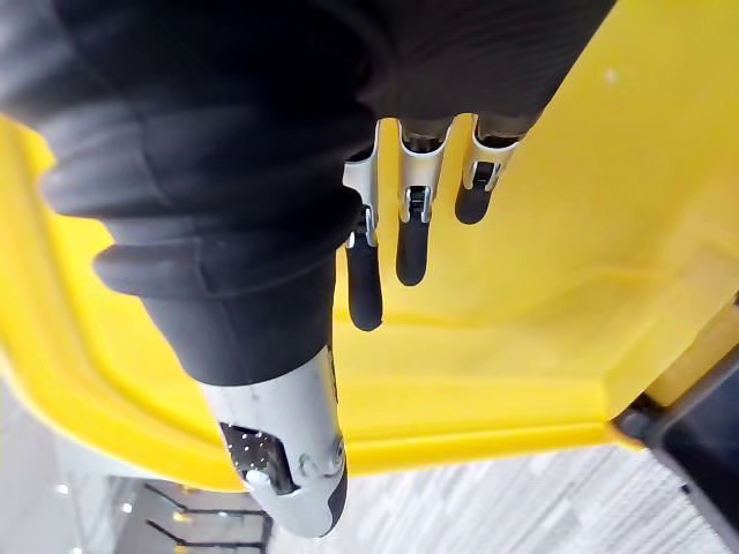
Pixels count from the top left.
the surface at (315,463) ↔ the surface at (691,109) distance (metres) = 0.245
the surface at (315,463) camera depth (metres) = 0.078
the surface at (691,109) distance from lens (metres) = 0.176
the surface at (286,384) range from camera (metres) = 0.067
the surface at (616,330) depth from viewpoint (metres) = 0.235
the surface at (581,32) camera range (metres) = 0.064
lens-to-surface at (641,79) distance (metres) = 0.169
